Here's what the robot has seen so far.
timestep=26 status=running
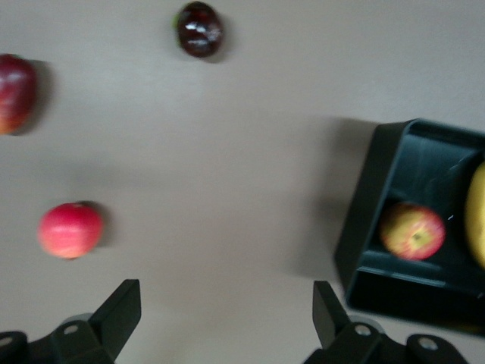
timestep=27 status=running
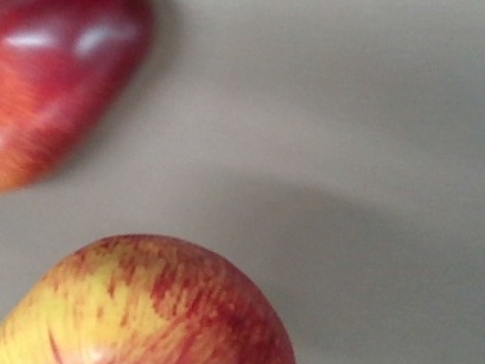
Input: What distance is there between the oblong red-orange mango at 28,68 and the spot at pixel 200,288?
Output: around 117 mm
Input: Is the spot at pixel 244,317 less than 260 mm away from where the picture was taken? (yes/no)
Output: yes
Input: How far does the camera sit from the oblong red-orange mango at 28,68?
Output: around 199 mm
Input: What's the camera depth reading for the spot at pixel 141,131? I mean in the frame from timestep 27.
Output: around 262 mm
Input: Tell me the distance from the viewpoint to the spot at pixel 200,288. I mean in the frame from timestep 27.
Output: around 125 mm
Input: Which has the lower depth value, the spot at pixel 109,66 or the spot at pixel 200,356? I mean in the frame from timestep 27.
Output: the spot at pixel 200,356
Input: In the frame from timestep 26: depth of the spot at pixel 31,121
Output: around 427 mm
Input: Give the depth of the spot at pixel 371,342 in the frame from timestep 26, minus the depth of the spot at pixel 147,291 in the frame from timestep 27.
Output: -23 mm
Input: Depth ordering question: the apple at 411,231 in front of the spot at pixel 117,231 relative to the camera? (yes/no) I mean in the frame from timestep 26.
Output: yes
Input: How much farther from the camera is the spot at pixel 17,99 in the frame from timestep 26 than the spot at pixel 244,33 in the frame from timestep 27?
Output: 131 mm
